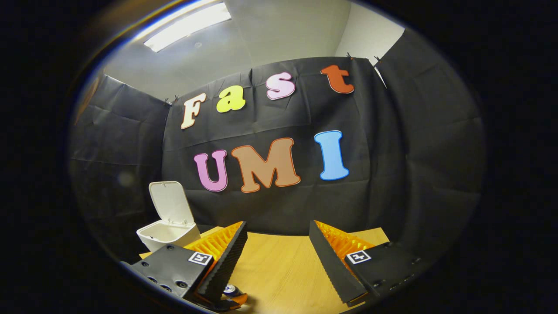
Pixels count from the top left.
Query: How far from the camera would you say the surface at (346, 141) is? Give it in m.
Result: About 0.667 m.
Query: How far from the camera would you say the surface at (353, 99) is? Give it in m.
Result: About 0.642 m.
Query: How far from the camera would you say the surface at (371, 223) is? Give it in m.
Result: About 0.627 m.
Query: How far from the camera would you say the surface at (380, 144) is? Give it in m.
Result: About 0.602 m.
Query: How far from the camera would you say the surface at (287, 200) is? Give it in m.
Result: About 0.763 m.
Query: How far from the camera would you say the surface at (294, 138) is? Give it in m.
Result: About 0.744 m.
